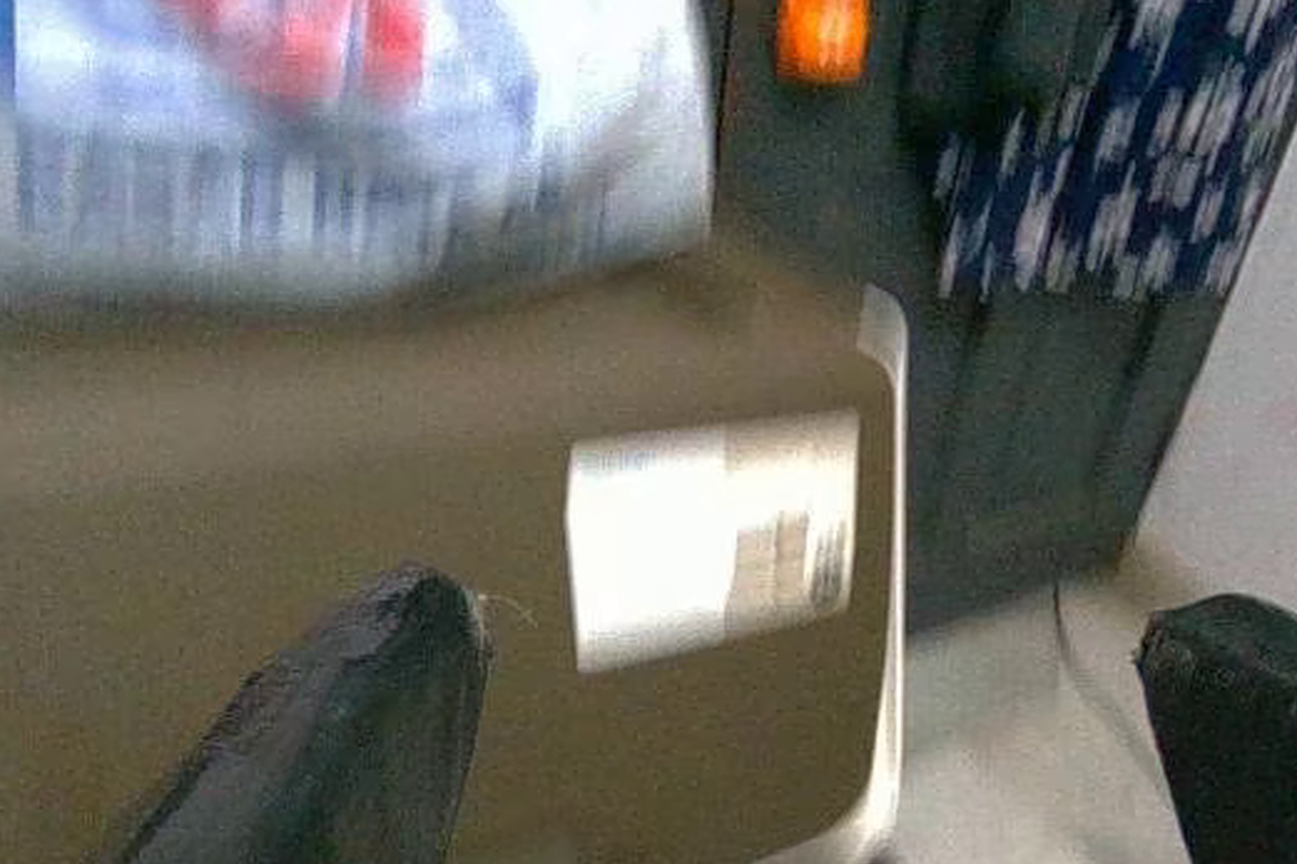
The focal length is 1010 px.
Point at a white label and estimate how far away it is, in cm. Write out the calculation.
Pixel: (700, 534)
Edge pixels: (704, 429), (727, 637)
Size in pixels = sqrt((727 - 704)^2 + (637 - 429)^2) = 209 px
Actual size ≈ 6.7 cm
Distance from the camera = focal length * actual size / size in pixels = 1010 * 6.7 / 209 = 32.4 cm
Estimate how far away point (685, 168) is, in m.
0.394
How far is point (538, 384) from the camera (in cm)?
27.8
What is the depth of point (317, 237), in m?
0.322
